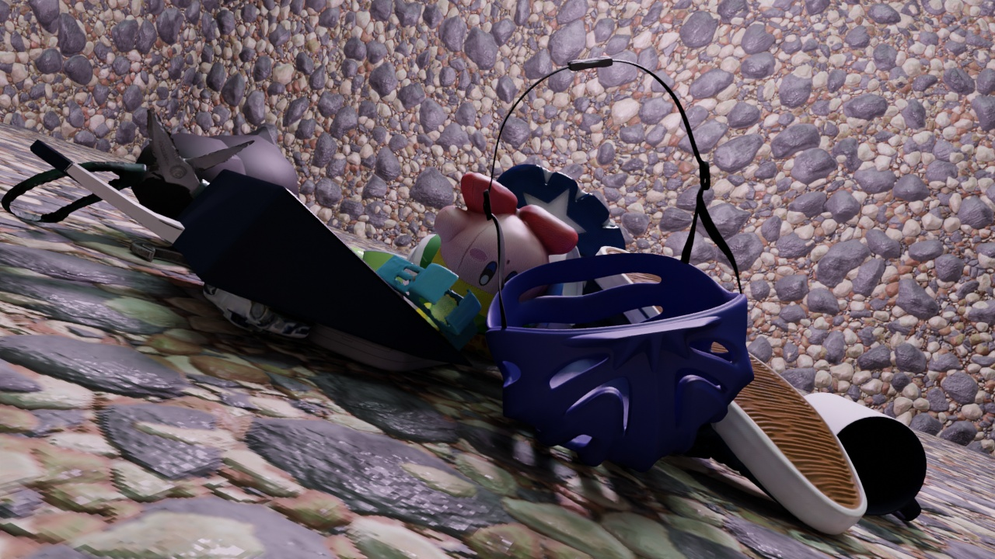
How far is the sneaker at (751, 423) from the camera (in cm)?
56.1
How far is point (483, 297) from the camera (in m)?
0.57
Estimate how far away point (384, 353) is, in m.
0.54
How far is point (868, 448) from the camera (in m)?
0.56
